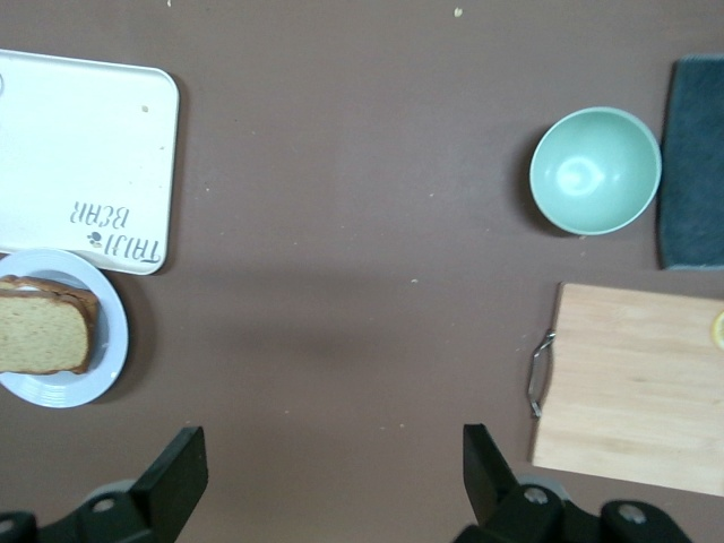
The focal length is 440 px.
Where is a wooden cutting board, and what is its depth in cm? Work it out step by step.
Pixel: (635, 404)
Edges: (627, 479), (648, 293)
Span in the image = sqrt((648 - 627)^2 + (479 - 293)^2) = 187 px
True span: about 23.4 cm
Depth = focal length * true span / span in the image = 440 * 23.4 / 187 = 55.1 cm
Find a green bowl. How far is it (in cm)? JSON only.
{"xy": [596, 161], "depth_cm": 49.7}
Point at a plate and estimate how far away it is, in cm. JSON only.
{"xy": [63, 389], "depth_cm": 59.8}
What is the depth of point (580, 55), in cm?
49.8
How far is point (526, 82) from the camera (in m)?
0.508
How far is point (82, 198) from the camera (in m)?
0.588
